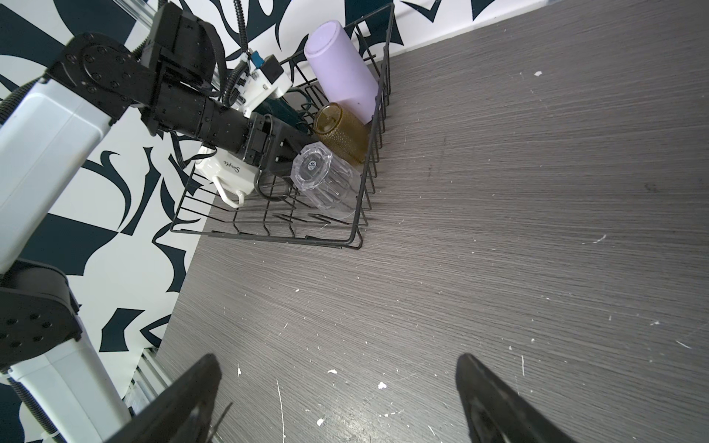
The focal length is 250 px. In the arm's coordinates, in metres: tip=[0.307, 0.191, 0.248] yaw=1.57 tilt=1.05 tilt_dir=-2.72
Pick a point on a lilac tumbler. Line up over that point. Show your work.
Lilac tumbler: at (348, 83)
Going straight down, the gripper lands at: (470, 358)
Gap right in the picture ≈ -0.077 m
Gap up in the picture ≈ 0.335 m
Picture right, in the arm's axes = (cos(yaw), sin(yaw)) = (cos(1.57), sin(1.57)) = (0.001, 1.000)
Picture up, in the arm's axes = (-sin(yaw), cos(yaw)) = (-1.000, 0.001)
Move = gap right * picture right + gap up * picture up = -0.077 * (0.001, 1.000) + 0.335 * (-1.000, 0.001) = (-0.335, -0.077) m
Goal = tip + move = (0.307, 0.191) + (-0.335, -0.077) = (-0.028, 0.114) m
Length of the move = sqrt((-0.335)^2 + (-0.077)^2) = 0.344 m
Lined up already (within 0.02 m)? 0.344 >= 0.02, so no
